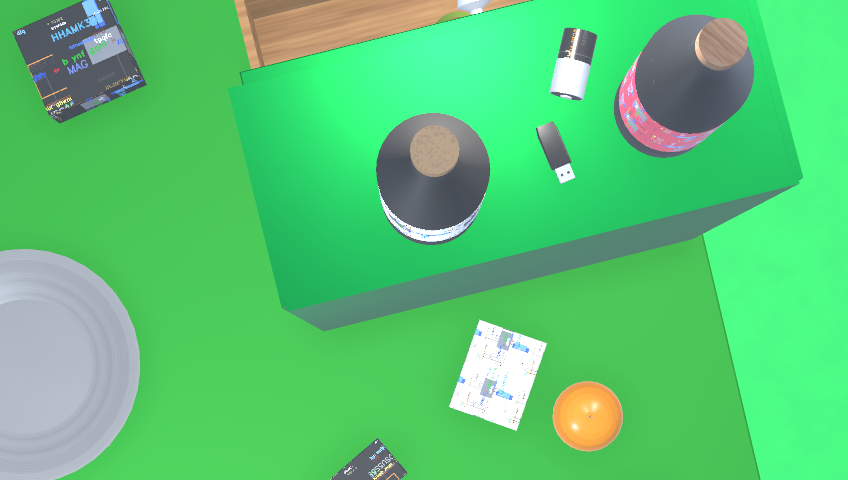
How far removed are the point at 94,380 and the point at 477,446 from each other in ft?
1.33

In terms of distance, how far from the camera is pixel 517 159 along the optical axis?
5.071 feet

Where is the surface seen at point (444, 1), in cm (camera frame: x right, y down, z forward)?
(1.9, -21.6, 185.1)

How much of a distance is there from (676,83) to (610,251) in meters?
0.61

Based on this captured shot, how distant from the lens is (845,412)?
2.90 meters

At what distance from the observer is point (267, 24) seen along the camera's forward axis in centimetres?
184.9

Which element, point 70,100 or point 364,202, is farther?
point 70,100

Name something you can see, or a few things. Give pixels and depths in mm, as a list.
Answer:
- USB stick (555, 151): 1539 mm
- bottle (684, 85): 1323 mm

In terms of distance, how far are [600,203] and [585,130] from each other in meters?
0.06

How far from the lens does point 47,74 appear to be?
82.29 inches

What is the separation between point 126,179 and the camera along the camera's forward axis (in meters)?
2.15

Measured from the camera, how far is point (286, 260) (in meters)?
1.54

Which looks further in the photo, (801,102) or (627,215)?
(801,102)

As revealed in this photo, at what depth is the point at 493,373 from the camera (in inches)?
83.18

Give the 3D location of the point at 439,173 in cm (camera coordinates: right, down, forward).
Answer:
(0.9, -4.0, 124.2)

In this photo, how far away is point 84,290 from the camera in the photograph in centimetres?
212.5

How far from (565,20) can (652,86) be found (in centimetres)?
21.6

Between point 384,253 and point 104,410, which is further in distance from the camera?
point 104,410
